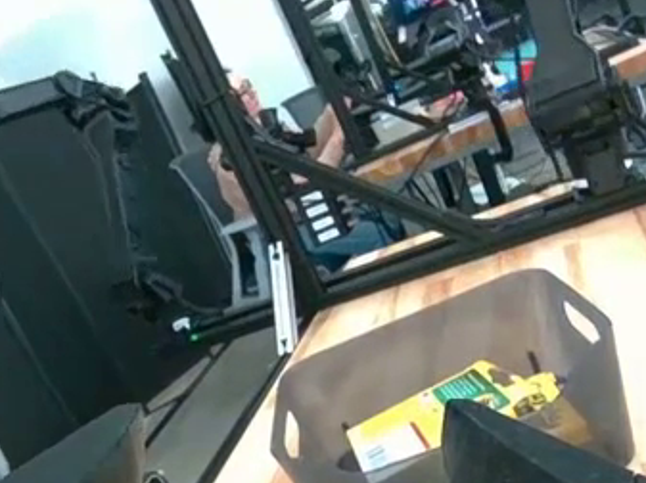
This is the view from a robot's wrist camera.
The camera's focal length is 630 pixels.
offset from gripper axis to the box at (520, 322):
right: 0.18 m, then down: 0.09 m
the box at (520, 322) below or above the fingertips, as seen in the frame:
above
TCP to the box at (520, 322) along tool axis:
0.31 m
